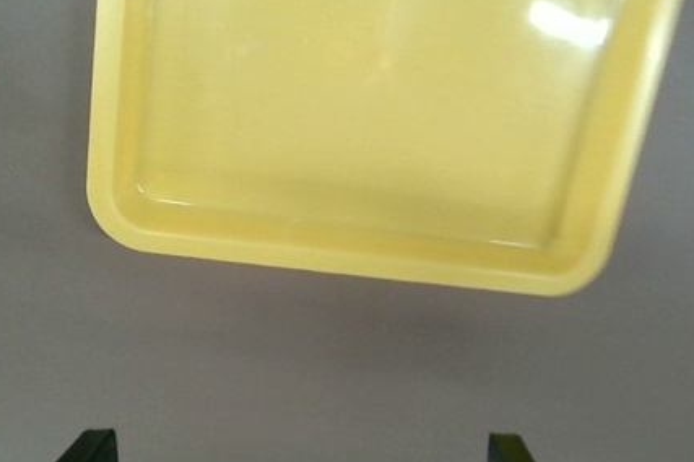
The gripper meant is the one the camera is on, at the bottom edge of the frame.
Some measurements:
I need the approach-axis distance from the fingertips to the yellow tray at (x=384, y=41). 9.4 in along the approach axis.
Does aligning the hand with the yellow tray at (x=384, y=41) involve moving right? Yes.
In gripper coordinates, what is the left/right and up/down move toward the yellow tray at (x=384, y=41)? It's 1.3 in right and 5.6 in up.
